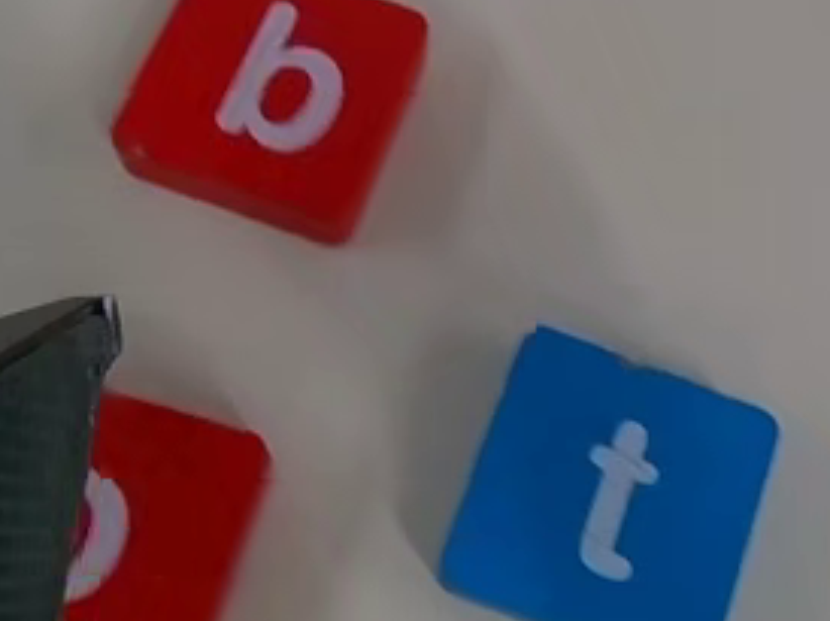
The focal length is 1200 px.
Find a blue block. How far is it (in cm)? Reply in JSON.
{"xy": [604, 516], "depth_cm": 13.4}
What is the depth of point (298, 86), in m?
0.15
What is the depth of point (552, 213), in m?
0.15
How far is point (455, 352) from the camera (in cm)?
14.8
